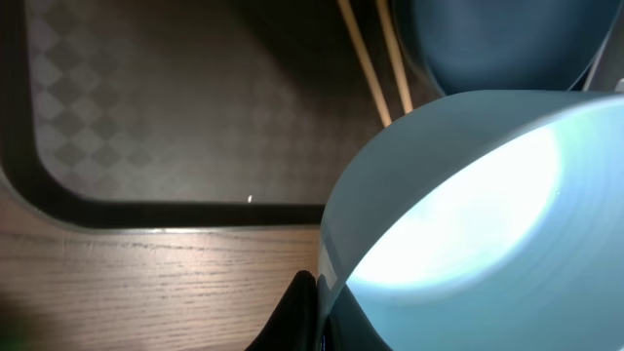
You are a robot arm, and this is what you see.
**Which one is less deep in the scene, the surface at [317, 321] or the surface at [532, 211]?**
The surface at [317, 321].

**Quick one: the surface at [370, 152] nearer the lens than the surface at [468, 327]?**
Yes.

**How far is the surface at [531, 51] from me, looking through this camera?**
26.4 cm.

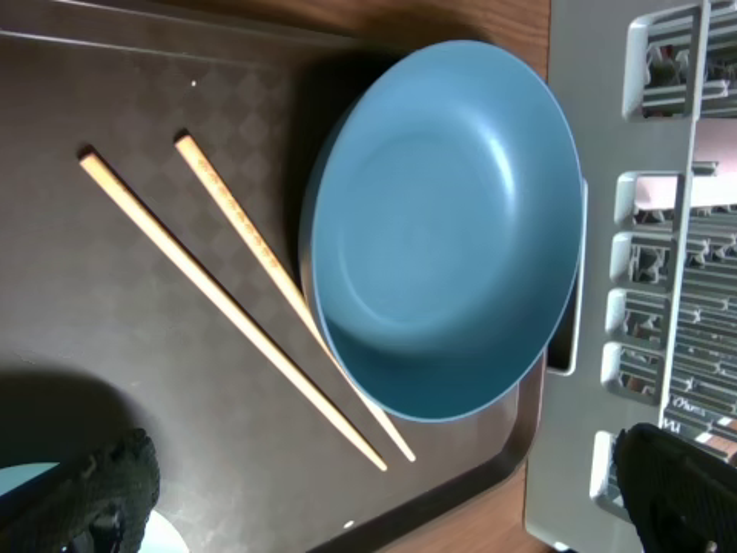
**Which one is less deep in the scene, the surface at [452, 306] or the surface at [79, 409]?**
The surface at [79, 409].

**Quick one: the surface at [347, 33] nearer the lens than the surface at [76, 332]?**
No.

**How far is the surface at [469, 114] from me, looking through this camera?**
29.4 cm.

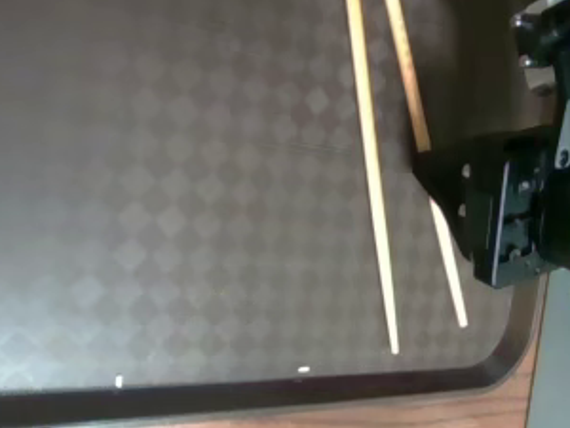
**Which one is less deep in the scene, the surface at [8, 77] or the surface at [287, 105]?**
The surface at [8, 77].

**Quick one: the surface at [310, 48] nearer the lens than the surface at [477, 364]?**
Yes.

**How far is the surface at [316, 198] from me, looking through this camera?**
34.0 cm.

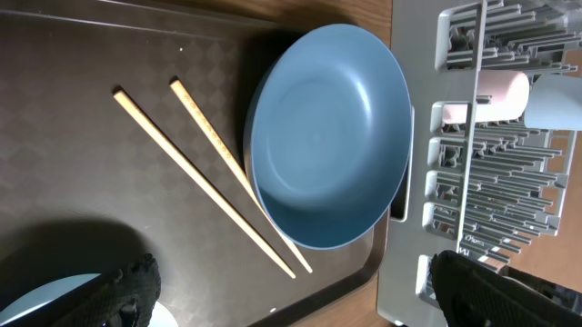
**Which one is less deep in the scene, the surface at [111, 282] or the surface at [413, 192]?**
The surface at [111, 282].

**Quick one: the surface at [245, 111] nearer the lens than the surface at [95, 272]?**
No.

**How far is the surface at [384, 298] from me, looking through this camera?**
42.4 cm.

